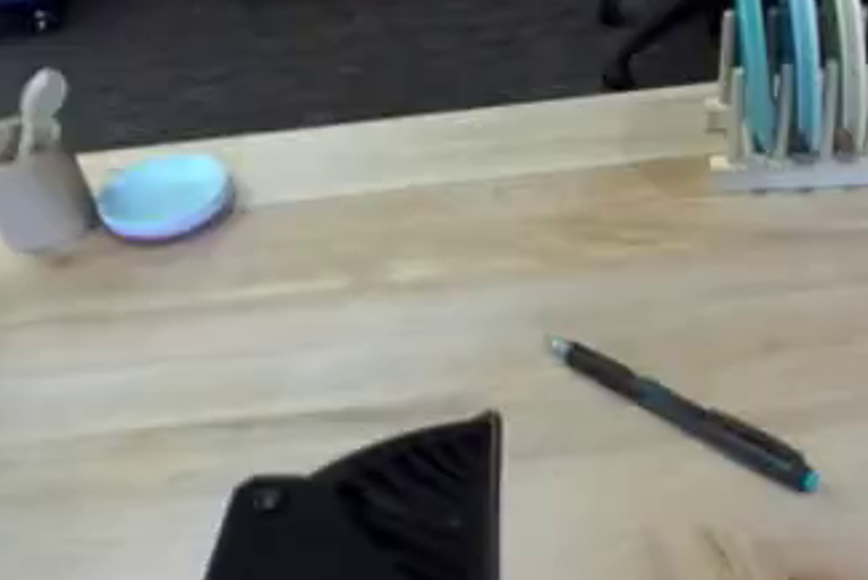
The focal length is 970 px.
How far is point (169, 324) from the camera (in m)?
0.52
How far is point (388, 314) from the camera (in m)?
0.51
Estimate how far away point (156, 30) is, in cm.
301.5
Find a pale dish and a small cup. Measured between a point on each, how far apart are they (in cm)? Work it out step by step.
Pale dish: at (164, 196), depth ≈ 60.7 cm
Small cup: at (25, 180), depth ≈ 56.0 cm
Difference across the image ≈ 6.4 cm
Depth difference = 60.7 - 56.0 = 4.7 cm
Straight-line distance = sqrt(difference across the image^2 + depth difference^2) = sqrt(6.4^2 + 4.7^2) = 7.9 cm
